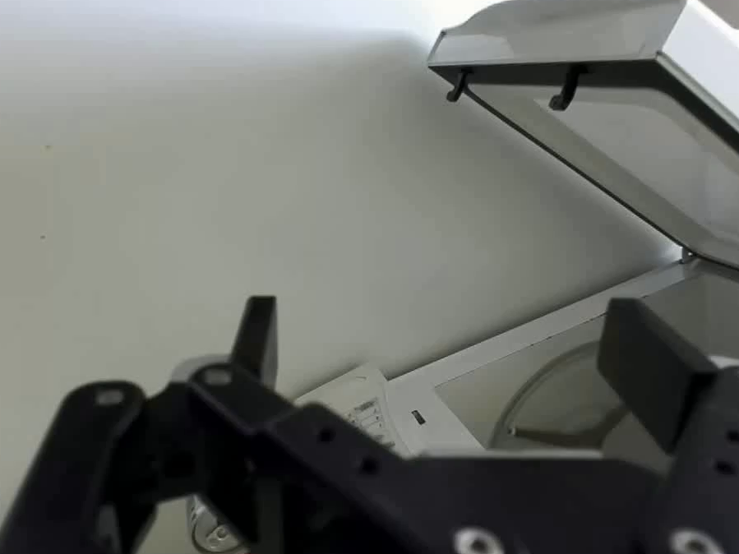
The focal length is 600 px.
Operator: Taking depth into account, what's the distance between pixel column 434, row 7 and pixel column 417, row 362, in m? Round it. Just the number.
Robot: 0.37
Operator: how far away is pixel column 417, row 190 from the camera in this shot
Measure in m. Round it. Just the number.
Robot: 0.63
Operator: What is the true 3D distance from pixel column 267, row 163 to pixel column 390, row 378, in m? Round it. Just the number.
Robot: 0.28
Operator: Am I right that pixel column 434, row 7 is closer to the camera than pixel column 491, row 271, or not?
Robot: Yep
Operator: At what distance from the camera does pixel column 390, row 378 appear, in m? Round it. Just the number.
Robot: 0.69
Operator: Does the gap between the lens and pixel column 417, row 362 exceed 0.32 meters?
Robot: Yep
